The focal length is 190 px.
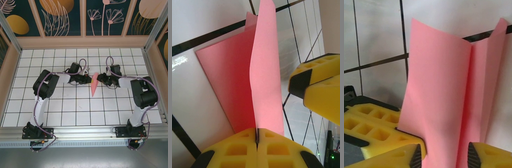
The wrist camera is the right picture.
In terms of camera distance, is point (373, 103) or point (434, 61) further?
point (373, 103)

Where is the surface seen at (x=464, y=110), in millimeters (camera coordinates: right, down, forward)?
(22, 16, 114)

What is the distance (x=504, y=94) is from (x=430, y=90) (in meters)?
0.041

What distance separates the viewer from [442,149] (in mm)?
117

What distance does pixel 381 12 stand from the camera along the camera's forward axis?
0.191 metres

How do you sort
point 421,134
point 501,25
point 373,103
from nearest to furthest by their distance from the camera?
point 501,25, point 421,134, point 373,103

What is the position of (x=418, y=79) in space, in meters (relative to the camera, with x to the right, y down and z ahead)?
(-0.005, -0.002, 0.116)

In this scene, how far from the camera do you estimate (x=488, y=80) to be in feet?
0.337

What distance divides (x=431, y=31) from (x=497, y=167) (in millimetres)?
71

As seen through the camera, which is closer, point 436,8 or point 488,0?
point 488,0

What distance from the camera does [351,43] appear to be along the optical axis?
0.255 metres

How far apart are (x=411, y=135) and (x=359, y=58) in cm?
14.4

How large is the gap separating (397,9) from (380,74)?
0.069 metres

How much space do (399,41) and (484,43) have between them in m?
0.091

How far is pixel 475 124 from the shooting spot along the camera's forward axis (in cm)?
11.1

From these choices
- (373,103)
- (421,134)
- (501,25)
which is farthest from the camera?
(373,103)

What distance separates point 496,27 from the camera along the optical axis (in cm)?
9.9

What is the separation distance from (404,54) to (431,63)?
0.066 m

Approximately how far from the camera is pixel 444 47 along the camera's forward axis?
101 mm

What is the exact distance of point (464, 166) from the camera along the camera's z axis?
0.120 m

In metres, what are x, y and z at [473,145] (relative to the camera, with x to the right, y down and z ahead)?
(0.020, 0.027, 0.083)

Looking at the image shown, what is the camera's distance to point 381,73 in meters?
0.201
